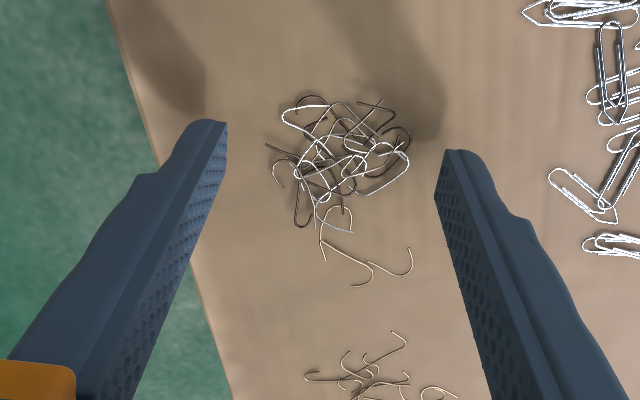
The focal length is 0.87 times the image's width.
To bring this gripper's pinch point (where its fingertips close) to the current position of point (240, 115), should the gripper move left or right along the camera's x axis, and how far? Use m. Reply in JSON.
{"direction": "left", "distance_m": 0.029}

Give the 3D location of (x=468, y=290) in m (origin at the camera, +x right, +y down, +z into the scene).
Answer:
(0.033, 0.020, 0.125)

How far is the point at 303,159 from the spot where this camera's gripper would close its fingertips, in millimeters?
19

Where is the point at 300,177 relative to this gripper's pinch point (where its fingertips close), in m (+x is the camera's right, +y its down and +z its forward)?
(-0.011, 0.005, 0.017)

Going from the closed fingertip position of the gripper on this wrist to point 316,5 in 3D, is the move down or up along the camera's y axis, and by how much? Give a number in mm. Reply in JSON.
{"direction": "up", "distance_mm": 44}

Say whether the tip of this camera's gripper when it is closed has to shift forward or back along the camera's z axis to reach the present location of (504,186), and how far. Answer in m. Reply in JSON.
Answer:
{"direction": "forward", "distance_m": 0.020}

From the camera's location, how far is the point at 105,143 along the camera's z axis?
3.382 feet

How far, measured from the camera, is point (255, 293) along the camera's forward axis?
0.706ft

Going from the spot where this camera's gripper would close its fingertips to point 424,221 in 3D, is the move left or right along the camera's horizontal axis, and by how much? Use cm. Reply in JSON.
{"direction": "right", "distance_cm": 3.3}

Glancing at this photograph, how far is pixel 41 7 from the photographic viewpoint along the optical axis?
91.0cm

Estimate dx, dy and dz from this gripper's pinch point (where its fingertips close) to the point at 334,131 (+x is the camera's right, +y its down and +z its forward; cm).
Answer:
(0.1, -1.0, 1.2)

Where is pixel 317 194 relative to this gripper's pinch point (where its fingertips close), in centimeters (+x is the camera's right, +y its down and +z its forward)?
(-0.5, 1.0, 2.4)

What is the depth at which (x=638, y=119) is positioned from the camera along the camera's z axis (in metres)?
0.174

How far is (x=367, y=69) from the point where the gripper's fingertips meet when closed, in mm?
29

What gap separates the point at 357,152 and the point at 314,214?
0.026 metres

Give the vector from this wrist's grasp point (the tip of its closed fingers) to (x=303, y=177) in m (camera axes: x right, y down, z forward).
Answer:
(-0.009, 0.005, 0.016)

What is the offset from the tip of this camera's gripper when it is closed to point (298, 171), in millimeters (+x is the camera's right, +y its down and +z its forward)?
(-11, 3, 15)

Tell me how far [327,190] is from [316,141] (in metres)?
0.016

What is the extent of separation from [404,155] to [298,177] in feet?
0.117
